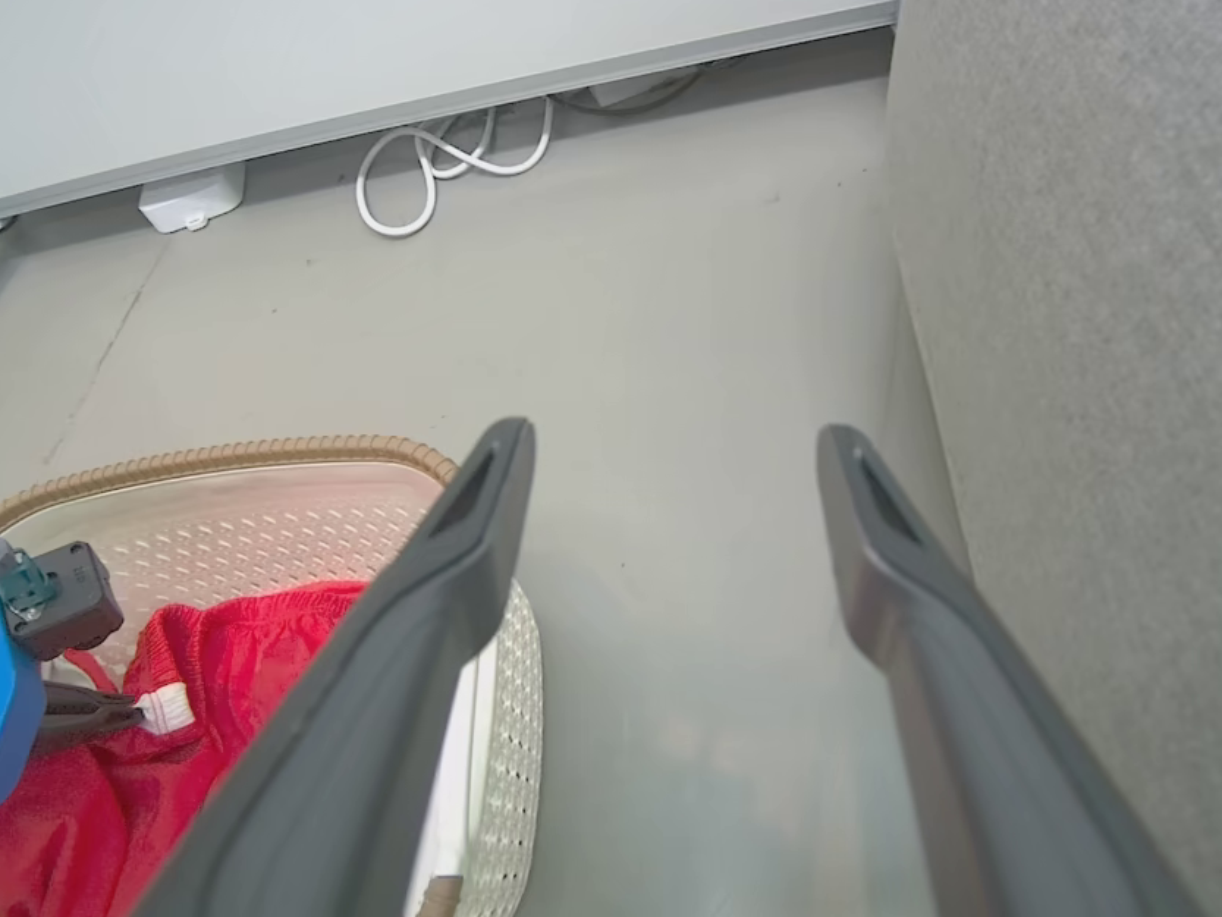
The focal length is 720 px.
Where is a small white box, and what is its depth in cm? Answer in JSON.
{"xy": [187, 198], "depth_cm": 68.8}
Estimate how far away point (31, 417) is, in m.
0.594
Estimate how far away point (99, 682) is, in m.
0.349
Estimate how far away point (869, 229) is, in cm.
55.1
